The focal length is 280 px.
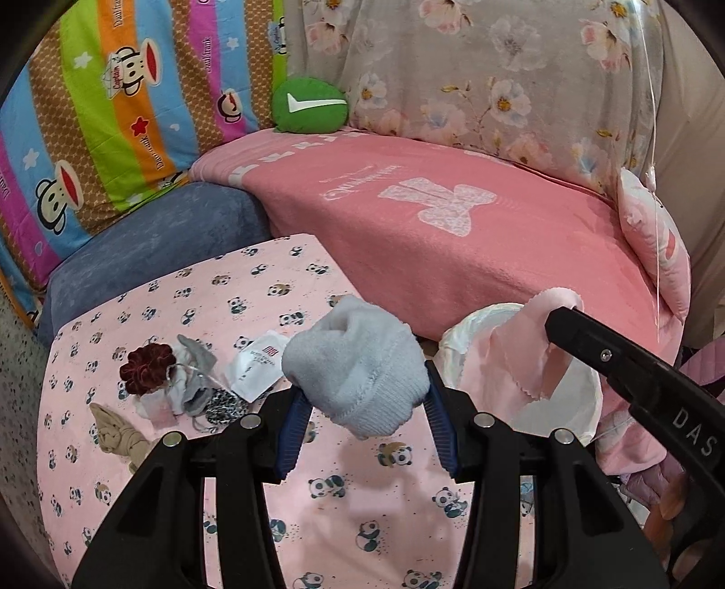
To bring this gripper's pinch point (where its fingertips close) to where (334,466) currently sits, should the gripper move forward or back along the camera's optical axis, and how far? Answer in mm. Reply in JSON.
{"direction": "forward", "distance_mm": 107}

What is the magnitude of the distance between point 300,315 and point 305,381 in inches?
11.71

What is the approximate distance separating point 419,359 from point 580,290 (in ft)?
1.46

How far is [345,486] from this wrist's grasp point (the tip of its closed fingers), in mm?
175

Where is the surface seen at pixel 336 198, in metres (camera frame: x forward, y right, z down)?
(0.560, -0.067, -0.207)

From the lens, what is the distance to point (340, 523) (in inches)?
7.63

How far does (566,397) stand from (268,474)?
0.45 m

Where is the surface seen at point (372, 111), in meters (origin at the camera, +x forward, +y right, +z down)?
(1.008, 0.016, -0.795)

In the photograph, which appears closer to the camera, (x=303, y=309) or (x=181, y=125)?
(x=303, y=309)

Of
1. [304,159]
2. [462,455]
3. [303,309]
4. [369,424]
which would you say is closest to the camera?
[462,455]

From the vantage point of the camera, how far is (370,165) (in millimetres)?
726

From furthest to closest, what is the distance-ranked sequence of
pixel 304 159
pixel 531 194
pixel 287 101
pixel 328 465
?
1. pixel 287 101
2. pixel 304 159
3. pixel 531 194
4. pixel 328 465

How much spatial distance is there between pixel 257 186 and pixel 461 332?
646 mm

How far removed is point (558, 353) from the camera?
120 mm

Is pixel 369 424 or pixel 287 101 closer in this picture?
pixel 369 424

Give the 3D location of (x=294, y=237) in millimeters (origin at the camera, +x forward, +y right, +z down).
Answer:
(530, -147, -117)

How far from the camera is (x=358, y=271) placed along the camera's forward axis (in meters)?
0.60

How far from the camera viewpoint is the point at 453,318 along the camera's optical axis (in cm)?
51.1

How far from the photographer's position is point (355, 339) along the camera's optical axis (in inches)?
3.82

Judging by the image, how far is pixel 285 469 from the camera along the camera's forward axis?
67 millimetres

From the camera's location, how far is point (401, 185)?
0.61 meters

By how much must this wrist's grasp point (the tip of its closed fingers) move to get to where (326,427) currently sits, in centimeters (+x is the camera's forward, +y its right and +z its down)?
(13.7, -4.4, 10.2)

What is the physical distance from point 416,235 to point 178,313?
42.4cm

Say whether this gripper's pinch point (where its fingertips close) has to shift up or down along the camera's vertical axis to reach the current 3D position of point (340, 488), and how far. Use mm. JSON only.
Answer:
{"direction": "down", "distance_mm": 149}

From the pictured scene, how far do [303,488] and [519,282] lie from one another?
417 millimetres

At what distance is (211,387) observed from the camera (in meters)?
0.25

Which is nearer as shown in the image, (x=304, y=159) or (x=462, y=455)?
(x=462, y=455)
